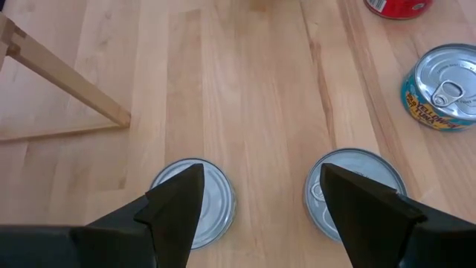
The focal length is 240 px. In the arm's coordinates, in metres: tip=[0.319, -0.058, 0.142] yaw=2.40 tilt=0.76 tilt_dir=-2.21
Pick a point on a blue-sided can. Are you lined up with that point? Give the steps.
Blue-sided can: at (442, 97)
Going straight down, the gripper lands at: (265, 211)
Gap right in the picture ≈ 0.176 m
Gap up in the picture ≈ 0.098 m
Picture right, in the arm's axes = (cos(yaw), sin(yaw)) = (cos(2.40), sin(2.40)) = (-0.737, 0.675)
Picture up, in the arm's axes = (-sin(yaw), cos(yaw)) = (-0.675, -0.737)
Move = gap right × picture right + gap up × picture up = 0.176 × (-0.737, 0.675) + 0.098 × (-0.675, -0.737) = (-0.196, 0.047) m
Target = tip + move = (0.319, -0.058) + (-0.196, 0.047) = (0.123, -0.011) m
Distance to move = √((-0.196)² + 0.047²) = 0.202 m
Lined up (within 0.02 m)? 0.202 ≥ 0.02, so no
